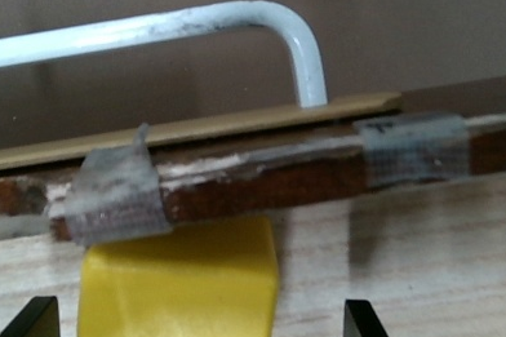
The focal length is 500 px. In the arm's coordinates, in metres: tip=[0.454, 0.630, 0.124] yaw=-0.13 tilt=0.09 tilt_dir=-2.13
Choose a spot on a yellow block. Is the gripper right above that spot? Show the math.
Yellow block: pixel (177, 306)
Going straight down, the gripper lands at: (206, 313)
Gap right in the picture ≈ -0.005 m
Gap up in the picture ≈ 0.020 m
Picture right, in the arm's axes = (cos(yaw), sin(yaw)) = (cos(-0.13), sin(-0.13)) = (0.992, -0.130)
Picture up, in the arm's axes = (-sin(yaw), cos(yaw)) = (0.130, 0.992)
Move = gap right · picture right + gap up · picture up = -0.005 · (0.992, -0.130) + 0.020 · (0.130, 0.992) = (-0.002, 0.020) m
Goal = tip + move = (0.454, 0.630) + (-0.002, 0.020) = (0.452, 0.650) m
Distance to move = √((-0.002)² + 0.020²) = 0.02010 m
Lined up (within 0.02 m)? 0.02010 ≥ 0.02, so no
